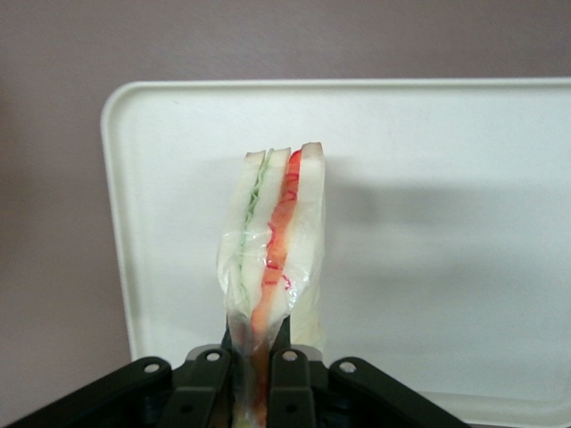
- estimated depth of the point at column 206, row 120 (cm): 25.6
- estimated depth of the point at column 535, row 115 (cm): 23.1
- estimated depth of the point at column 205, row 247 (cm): 28.2
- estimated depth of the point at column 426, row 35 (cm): 22.7
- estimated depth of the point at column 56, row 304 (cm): 31.4
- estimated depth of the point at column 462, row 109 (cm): 23.5
